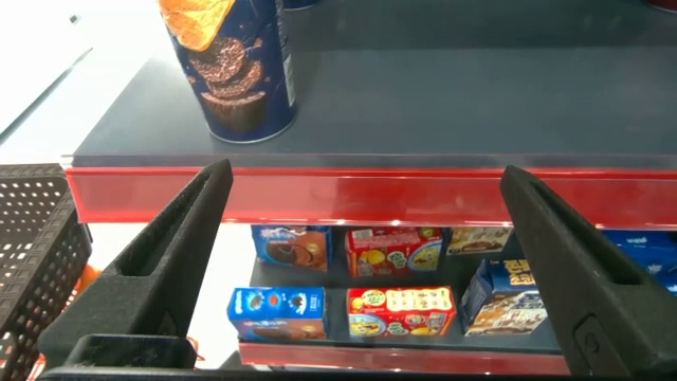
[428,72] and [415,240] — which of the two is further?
[415,240]

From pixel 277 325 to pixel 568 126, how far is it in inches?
16.41

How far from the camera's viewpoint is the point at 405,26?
1.053 feet

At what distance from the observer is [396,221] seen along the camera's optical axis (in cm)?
22.3

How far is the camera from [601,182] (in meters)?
0.206

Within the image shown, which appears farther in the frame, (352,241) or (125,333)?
(352,241)

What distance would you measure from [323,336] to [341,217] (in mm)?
340

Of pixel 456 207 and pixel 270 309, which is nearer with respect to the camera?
pixel 456 207

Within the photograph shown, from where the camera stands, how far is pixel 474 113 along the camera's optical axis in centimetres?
23.4

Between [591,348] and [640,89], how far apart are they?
0.260m

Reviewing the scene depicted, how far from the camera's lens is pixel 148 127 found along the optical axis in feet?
0.780

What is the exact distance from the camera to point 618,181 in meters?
0.205

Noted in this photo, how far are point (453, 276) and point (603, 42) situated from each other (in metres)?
0.395

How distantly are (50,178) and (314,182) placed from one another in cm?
24.4

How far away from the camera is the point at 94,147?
0.742ft

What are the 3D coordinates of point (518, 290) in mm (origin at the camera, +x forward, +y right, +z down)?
(417, 220, 116)

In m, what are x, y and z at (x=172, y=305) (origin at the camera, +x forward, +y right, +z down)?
(0.083, -0.040, 0.027)

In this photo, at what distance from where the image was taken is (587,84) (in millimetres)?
254

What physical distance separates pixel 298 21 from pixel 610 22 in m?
0.290

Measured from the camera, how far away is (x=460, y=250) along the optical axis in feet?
1.994

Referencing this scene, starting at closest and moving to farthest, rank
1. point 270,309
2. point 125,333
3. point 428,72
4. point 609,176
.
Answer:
1. point 125,333
2. point 609,176
3. point 428,72
4. point 270,309

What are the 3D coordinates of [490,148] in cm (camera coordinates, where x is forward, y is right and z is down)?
(21.2, 9.4, -2.9)

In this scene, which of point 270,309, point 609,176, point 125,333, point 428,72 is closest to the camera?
point 125,333
